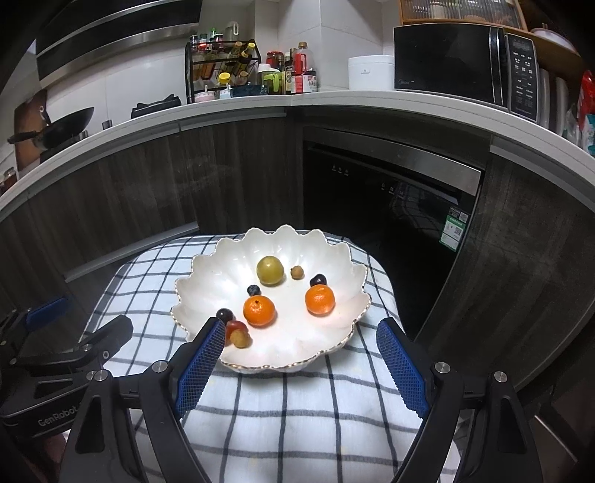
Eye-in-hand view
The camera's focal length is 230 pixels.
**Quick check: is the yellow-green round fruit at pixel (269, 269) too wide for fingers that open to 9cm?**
No

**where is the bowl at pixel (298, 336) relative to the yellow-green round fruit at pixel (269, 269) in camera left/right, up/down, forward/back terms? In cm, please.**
Right 4.9cm, down 9.2cm, back 7.0cm

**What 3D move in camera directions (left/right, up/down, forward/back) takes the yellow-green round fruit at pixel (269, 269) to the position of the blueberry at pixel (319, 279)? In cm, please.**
Right 8.2cm, down 1.6cm, back 0.7cm

